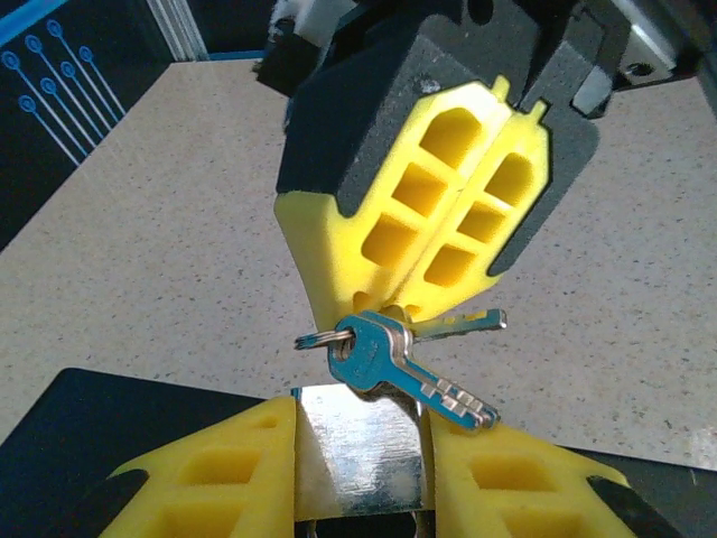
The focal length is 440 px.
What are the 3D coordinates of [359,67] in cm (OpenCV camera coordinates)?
(0.0, -3.9, 8.4)

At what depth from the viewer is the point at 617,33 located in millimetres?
85

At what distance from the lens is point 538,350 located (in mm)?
302

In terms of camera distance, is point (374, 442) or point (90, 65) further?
point (90, 65)

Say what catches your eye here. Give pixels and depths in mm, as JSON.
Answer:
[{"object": "small silver padlock", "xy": [362, 448], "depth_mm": 84}]

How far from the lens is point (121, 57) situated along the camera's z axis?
0.597 meters

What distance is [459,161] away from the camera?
3.27 inches

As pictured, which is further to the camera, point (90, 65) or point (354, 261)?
point (90, 65)

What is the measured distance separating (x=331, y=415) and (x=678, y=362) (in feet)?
0.958

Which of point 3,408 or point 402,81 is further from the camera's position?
point 3,408

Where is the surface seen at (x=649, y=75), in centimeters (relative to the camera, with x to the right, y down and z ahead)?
(7.1, -4.7, 10.5)

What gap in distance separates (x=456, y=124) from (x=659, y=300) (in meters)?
0.307

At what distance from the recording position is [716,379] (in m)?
0.273

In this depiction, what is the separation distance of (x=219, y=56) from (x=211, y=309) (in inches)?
20.17

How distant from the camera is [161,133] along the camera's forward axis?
0.559 m

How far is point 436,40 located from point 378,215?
0.031 meters

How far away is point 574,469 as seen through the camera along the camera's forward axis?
6.4cm

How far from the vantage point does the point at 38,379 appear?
1.147 feet
